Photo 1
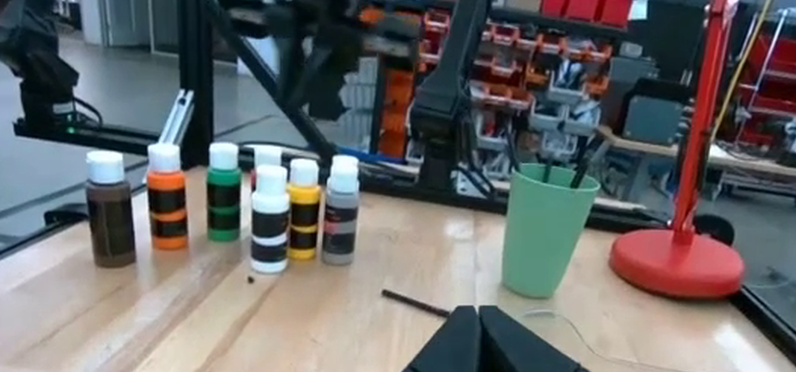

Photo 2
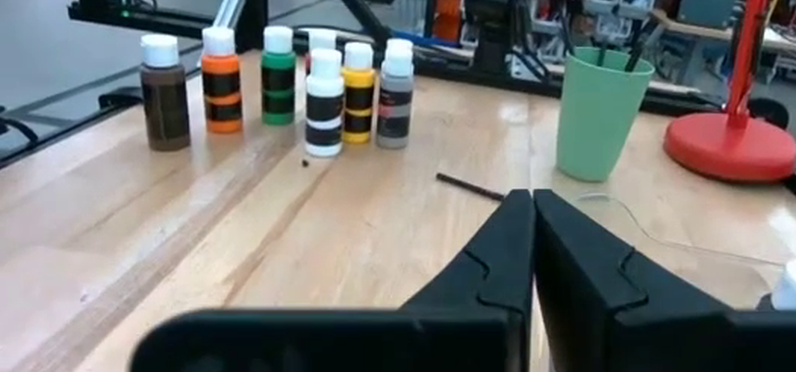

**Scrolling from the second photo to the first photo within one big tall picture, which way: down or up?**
Up

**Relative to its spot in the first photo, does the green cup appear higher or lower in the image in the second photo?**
Higher

